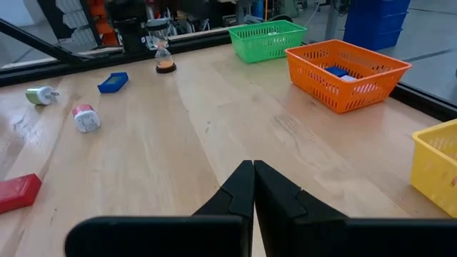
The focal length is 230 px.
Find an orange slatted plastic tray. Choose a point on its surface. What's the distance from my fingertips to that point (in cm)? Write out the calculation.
Where the fingertips would meet: at (253, 168), depth: about 10.9 cm
Orange slatted plastic tray: at (319, 59), depth: about 42.6 cm
Ahead = object depth - fingertip depth = 42.6 - 10.9 = 31.7 cm
Right of the fingertips: about 15.4 cm
Down from the fingertips: about -14.7 cm
Distance = sqrt(ahead^2 + right^2 + down^2) = sqrt(31.7^2 + 15.4^2 + (-14.7)^2) = 38.2 cm
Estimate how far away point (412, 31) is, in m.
3.163
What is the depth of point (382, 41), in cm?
269.9
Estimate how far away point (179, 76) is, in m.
0.484
